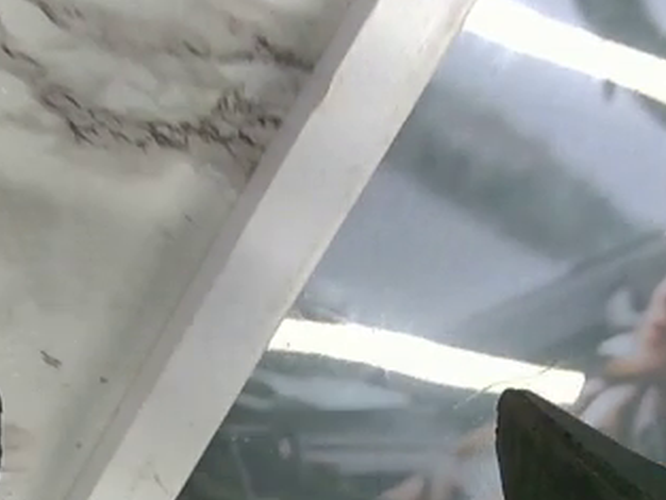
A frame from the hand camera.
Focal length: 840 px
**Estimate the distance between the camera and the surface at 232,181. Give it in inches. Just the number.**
8.2

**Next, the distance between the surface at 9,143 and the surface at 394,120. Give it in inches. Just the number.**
3.7

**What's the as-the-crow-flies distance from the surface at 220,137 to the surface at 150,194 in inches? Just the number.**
0.9

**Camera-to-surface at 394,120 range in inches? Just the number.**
8.3

